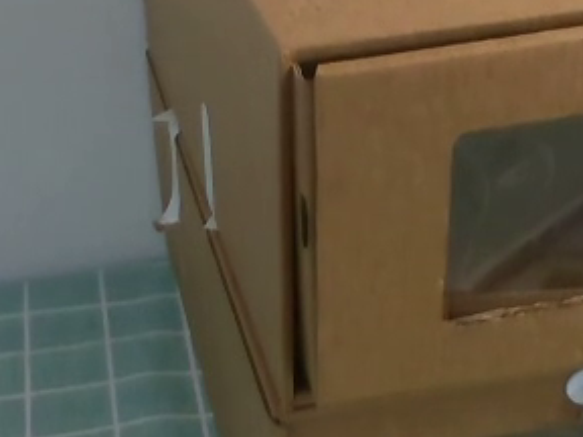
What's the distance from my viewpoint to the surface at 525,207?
About 41.3 centimetres

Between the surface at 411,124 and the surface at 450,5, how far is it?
About 4.2 centimetres

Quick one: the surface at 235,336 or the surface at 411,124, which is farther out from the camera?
The surface at 235,336

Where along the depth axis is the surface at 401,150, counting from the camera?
About 39.0 centimetres

